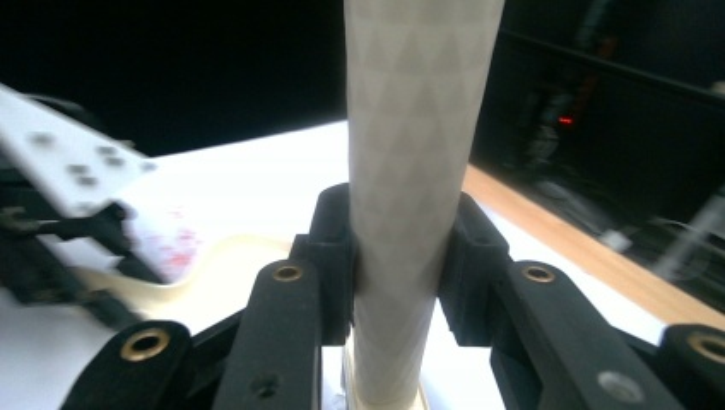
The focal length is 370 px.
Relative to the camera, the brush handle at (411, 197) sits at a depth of 7.4 centimeters.
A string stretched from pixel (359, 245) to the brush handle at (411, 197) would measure 2.0 centimeters.
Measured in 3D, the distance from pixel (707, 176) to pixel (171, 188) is 162.5 centimeters.
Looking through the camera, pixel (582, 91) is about 166.9 centimeters away.
